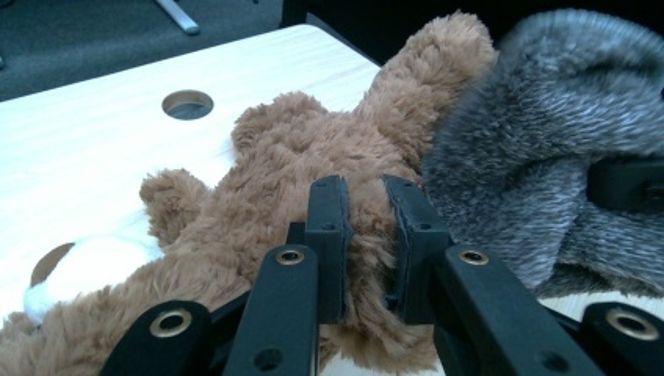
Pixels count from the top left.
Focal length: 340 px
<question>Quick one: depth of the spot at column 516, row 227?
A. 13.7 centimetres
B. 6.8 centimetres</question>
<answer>A</answer>
